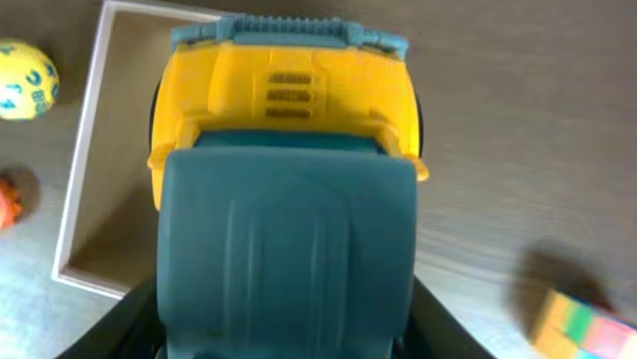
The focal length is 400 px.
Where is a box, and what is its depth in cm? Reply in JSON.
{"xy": [105, 248], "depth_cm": 30.7}
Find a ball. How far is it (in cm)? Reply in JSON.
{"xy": [13, 84], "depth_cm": 32.0}
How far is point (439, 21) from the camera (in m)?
0.330
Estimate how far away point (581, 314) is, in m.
0.277
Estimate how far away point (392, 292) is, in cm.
6.2
